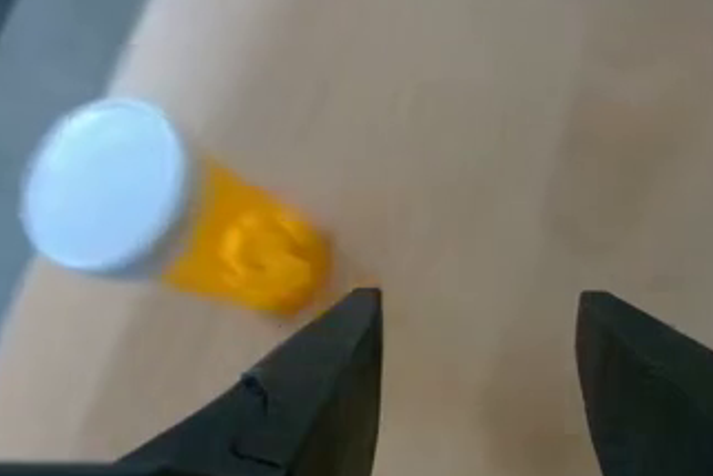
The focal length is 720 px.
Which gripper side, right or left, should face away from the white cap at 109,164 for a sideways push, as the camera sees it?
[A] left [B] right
B
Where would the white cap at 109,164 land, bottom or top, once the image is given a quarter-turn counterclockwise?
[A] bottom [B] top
A
